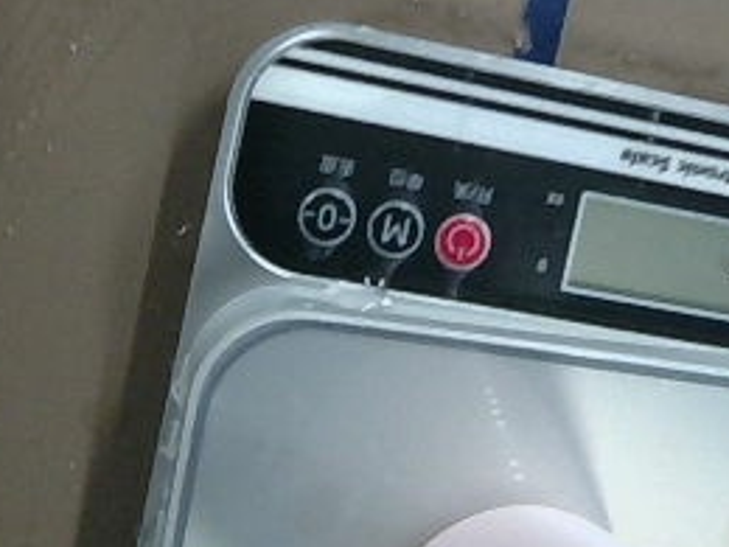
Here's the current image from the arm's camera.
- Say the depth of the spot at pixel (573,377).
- 10.6 inches
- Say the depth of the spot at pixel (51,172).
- 11.0 inches
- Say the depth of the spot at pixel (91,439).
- 11.5 inches
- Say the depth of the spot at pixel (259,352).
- 10.2 inches
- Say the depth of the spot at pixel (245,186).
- 10.5 inches
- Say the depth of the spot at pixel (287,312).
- 10.1 inches
